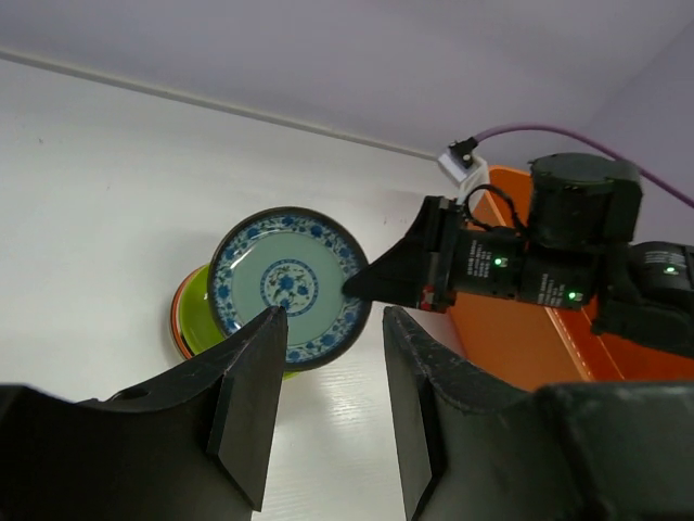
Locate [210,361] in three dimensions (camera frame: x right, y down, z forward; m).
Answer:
(-0.030, 0.021, 0.093)

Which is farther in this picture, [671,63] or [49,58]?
[671,63]

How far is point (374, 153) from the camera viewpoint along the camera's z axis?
778 millimetres

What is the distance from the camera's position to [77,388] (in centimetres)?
35.0

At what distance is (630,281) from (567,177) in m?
0.089

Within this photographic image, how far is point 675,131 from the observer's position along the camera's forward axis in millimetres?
762

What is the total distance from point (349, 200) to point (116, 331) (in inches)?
15.10

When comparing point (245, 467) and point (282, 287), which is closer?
point (245, 467)

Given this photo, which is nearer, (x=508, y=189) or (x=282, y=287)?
(x=282, y=287)

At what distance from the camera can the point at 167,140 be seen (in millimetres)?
562

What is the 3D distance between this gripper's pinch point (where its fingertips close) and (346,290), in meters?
0.244

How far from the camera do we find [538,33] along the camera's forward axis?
711 millimetres

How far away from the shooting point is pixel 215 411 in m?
0.072

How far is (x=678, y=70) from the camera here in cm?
76.3

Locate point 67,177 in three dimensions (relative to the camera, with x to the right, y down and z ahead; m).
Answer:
(-0.311, -0.098, 0.462)

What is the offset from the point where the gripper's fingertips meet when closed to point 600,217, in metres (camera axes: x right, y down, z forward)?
(0.175, -0.049, 0.136)

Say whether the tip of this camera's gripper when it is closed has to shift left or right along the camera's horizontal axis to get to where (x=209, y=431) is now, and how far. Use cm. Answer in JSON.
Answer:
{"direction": "left", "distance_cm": 1.7}

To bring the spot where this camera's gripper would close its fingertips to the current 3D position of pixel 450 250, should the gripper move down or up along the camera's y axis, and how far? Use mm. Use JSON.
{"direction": "up", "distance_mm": 29}

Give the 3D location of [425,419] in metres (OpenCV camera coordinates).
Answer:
(0.012, 0.025, 0.070)

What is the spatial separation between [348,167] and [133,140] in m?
0.325

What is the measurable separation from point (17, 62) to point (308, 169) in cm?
39.5

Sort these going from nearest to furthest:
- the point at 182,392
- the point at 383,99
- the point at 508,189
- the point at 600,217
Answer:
the point at 182,392, the point at 600,217, the point at 508,189, the point at 383,99

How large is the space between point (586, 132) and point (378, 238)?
1.947ft

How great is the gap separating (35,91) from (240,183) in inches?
10.34

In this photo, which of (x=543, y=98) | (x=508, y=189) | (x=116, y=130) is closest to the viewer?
(x=116, y=130)

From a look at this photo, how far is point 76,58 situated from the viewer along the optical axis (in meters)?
0.577

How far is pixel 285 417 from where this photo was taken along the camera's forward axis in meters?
0.415
